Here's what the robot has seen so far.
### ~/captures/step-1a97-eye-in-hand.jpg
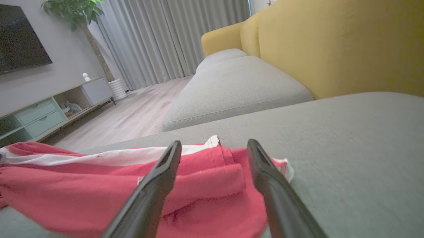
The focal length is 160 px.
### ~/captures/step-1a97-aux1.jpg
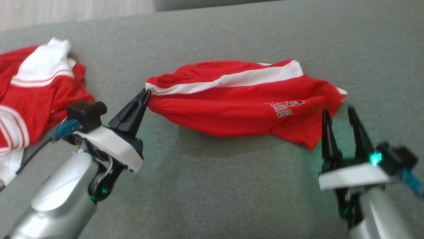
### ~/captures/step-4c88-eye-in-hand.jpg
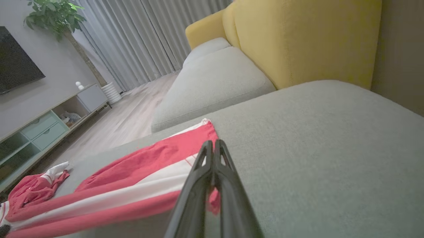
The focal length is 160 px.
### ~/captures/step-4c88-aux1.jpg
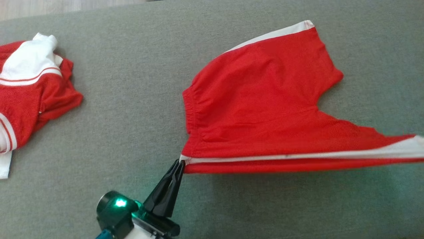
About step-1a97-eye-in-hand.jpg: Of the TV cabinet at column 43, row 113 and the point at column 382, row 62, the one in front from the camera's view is the point at column 382, row 62.
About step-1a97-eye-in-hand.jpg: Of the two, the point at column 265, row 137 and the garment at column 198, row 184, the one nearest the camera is the garment at column 198, row 184.
